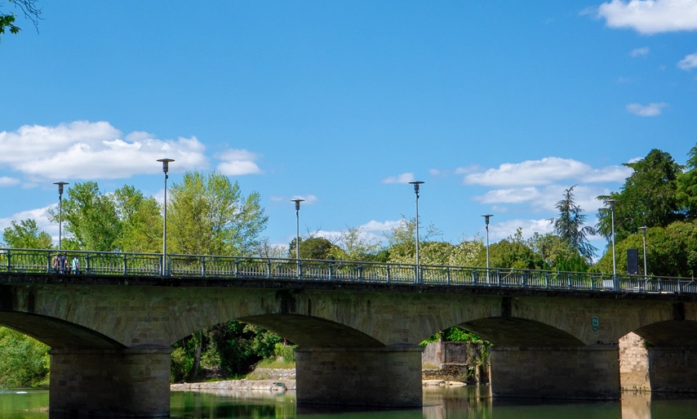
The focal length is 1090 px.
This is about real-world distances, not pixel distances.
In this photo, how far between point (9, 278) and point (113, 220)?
1244 inches

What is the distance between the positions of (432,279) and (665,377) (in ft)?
51.8

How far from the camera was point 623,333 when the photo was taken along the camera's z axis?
45479mm

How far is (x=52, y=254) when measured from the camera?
30.7 m

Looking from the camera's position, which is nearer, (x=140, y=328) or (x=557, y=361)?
(x=140, y=328)

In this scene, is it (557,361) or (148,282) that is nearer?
(148,282)

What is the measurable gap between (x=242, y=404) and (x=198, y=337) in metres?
12.3

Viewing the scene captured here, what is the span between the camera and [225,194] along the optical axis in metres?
56.9

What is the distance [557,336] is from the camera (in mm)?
45552

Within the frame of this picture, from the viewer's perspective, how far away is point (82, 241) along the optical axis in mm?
58818

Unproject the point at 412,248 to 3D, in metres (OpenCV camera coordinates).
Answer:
(3.90, 2.40, 67.61)

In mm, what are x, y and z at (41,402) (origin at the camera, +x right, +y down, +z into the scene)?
(-12885, 8058, 45163)

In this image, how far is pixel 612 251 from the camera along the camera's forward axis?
198 ft

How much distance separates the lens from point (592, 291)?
43494 mm

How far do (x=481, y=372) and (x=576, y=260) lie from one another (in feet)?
59.4

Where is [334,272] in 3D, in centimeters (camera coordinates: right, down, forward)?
(-52, 213, 3718)

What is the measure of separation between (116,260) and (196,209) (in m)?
18.4

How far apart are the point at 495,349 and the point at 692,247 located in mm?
15898

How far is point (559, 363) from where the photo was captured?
46.5 m

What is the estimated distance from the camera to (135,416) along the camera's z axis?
33.7 metres
